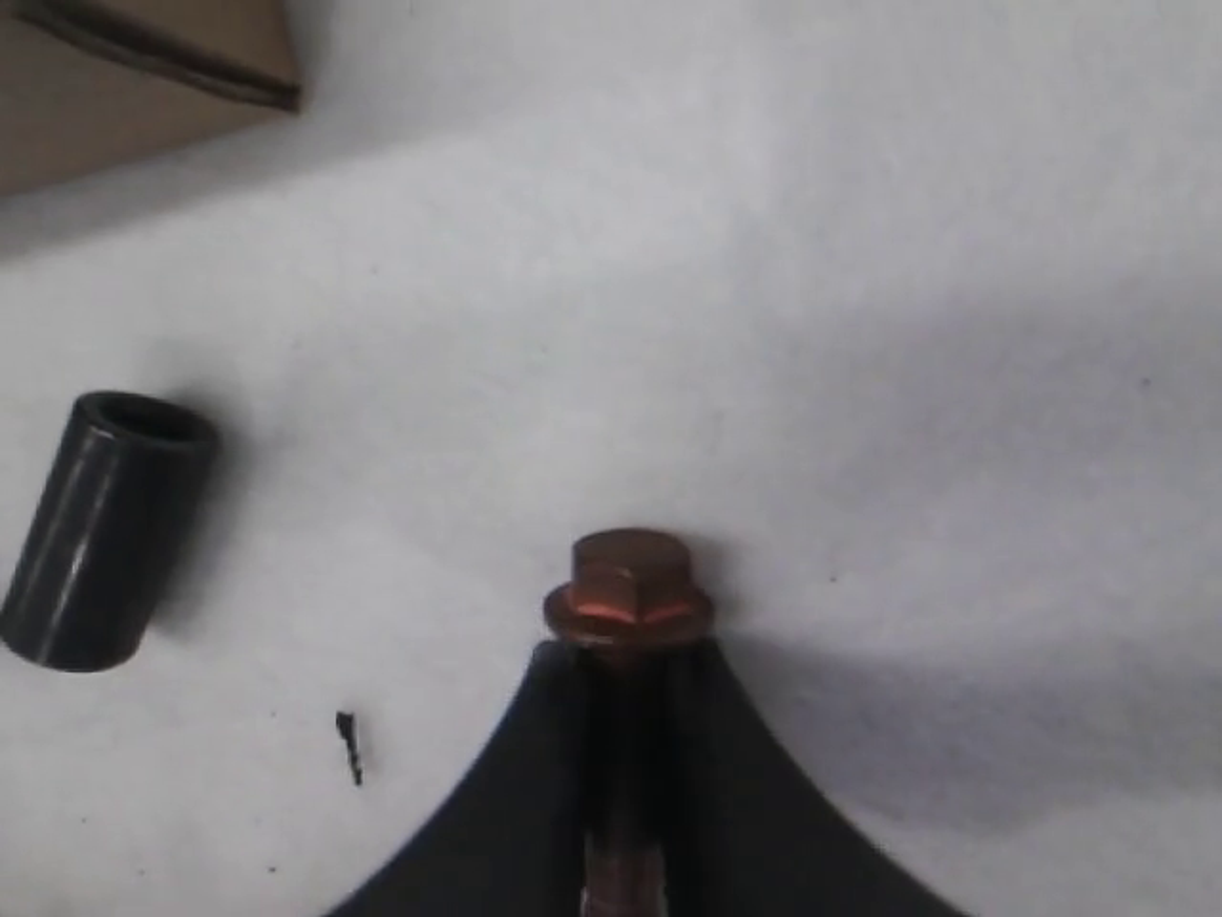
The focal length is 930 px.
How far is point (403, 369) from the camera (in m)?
0.121
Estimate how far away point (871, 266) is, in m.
0.108
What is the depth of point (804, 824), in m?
0.071
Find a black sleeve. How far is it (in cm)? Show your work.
Position in the image: (105, 526)
Endpoints: (58, 668), (156, 399)
Size in the image = sqrt((156 - 58)^2 + (668 - 399)^2) = 286 px
Real size ≈ 3.5 cm
Distance from the camera = focal length * real size / size in the image = 930 * 3.5 / 286 = 11.4 cm
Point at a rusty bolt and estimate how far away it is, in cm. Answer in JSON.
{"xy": [629, 591], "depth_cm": 10.1}
